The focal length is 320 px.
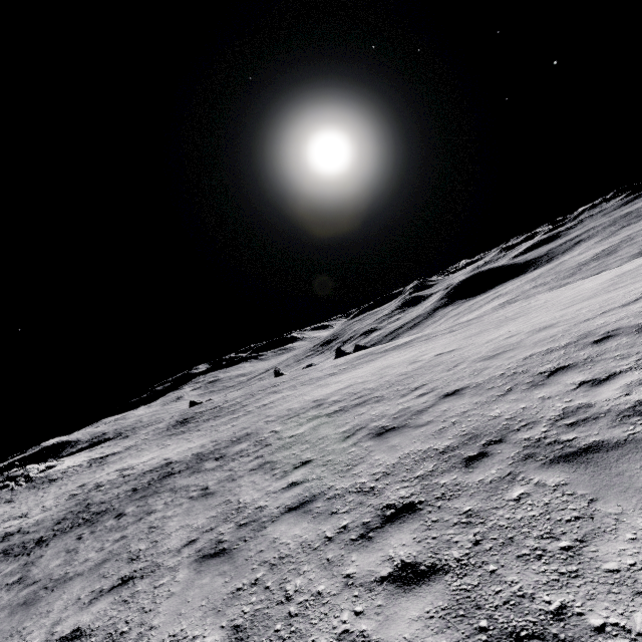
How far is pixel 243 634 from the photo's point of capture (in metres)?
3.49

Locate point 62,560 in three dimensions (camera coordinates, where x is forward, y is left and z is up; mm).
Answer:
(9328, 7506, -6952)

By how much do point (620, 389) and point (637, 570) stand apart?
9.91 feet

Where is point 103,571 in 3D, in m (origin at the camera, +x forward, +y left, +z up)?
(7.19, 4.87, -5.61)

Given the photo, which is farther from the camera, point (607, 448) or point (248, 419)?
point (248, 419)

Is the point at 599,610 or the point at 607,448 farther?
the point at 607,448

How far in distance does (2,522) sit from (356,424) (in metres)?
27.3

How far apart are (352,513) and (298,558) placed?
37.4 inches

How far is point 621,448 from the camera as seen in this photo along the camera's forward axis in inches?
133

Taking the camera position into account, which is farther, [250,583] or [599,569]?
[250,583]

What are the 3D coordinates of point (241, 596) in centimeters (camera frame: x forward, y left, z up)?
(412, 102, -354)

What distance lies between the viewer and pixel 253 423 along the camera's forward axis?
58.9ft

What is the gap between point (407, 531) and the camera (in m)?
3.82

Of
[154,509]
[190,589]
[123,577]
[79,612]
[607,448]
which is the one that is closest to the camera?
[607,448]

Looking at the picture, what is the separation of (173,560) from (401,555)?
4.96m

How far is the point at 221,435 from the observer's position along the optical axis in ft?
61.6

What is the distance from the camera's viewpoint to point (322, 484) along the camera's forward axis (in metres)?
6.25

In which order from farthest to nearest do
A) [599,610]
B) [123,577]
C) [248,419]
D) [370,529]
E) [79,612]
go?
[248,419], [123,577], [79,612], [370,529], [599,610]

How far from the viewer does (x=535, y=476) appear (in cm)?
366

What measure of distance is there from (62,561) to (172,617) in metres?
7.80

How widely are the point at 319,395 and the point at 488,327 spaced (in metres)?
9.02

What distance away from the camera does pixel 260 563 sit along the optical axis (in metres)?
4.64

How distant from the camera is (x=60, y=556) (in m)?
9.79
